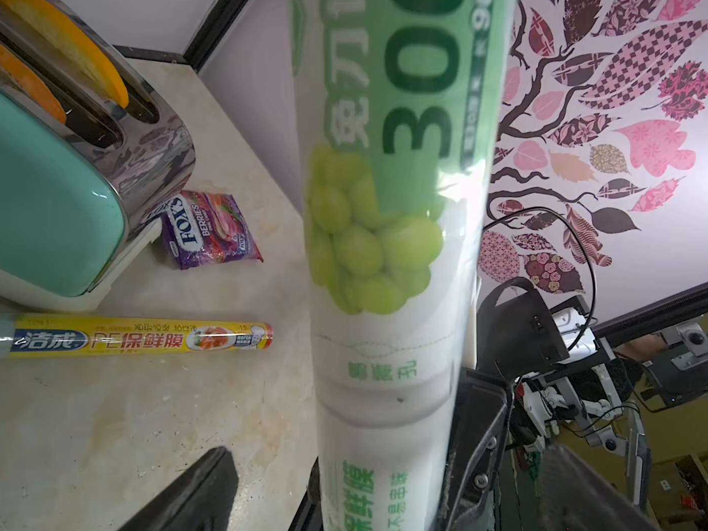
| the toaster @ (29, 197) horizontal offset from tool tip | 288 mm left |
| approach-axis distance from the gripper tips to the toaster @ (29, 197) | 208 mm |
